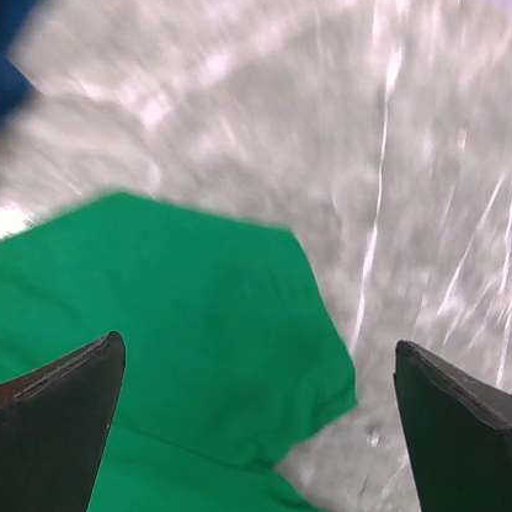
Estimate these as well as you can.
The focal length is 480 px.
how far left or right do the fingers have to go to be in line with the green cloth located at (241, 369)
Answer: left 1.4 centimeters
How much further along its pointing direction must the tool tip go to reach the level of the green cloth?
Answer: approx. 5.4 centimeters
